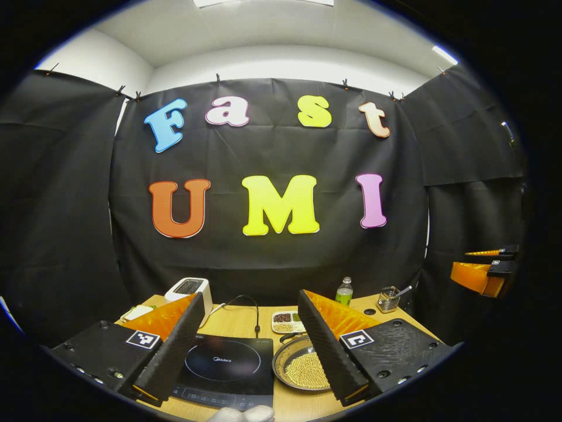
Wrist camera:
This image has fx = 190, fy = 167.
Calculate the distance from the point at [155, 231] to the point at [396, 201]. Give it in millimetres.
approx 1279 millimetres
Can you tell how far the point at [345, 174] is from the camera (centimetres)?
Around 88.5 centimetres.
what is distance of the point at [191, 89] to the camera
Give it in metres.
Close to 0.801 metres.
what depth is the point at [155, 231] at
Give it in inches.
Roughly 28.8 inches from the viewpoint.
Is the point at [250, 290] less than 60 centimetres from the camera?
Nope.
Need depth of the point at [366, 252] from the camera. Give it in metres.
The depth is 0.874 metres.
